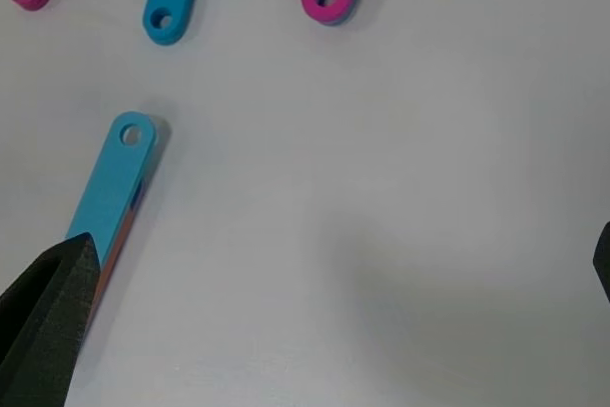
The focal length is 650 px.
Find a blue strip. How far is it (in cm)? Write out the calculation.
Pixel: (117, 176)
Endpoints: (90, 175), (139, 197)
Span in the image = √((139 − 90)² + (197 − 175)²) = 54 px
Physical span ≈ 2.3 cm
Distance from the camera = focal length × physical span / span in the image = 650 × 2.3 / 54 = 27.7 cm
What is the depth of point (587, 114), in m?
0.24
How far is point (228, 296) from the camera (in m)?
0.26
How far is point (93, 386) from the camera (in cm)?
26.6
